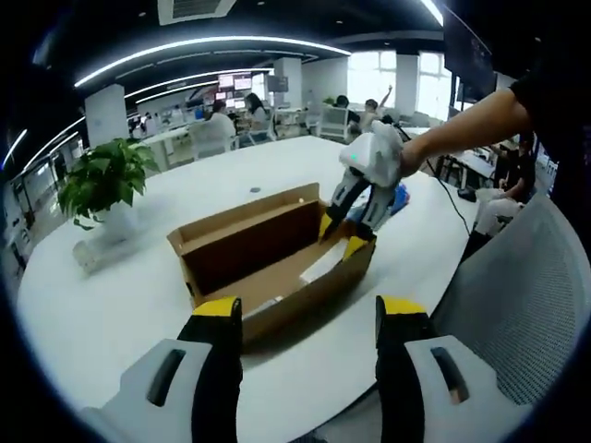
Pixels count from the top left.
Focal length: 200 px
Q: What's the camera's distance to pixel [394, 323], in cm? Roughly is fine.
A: Looks like 7 centimeters.
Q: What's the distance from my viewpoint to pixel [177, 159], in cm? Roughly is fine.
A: Close to 374 centimeters.
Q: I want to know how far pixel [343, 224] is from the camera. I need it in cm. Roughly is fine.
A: Estimated at 36 centimeters.
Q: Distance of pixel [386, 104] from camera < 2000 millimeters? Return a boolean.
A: False
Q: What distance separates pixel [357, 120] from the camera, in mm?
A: Pixel [357, 120] sits about 3309 millimeters away.
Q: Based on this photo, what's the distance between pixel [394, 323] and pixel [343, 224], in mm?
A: About 294 millimeters, straight-line.
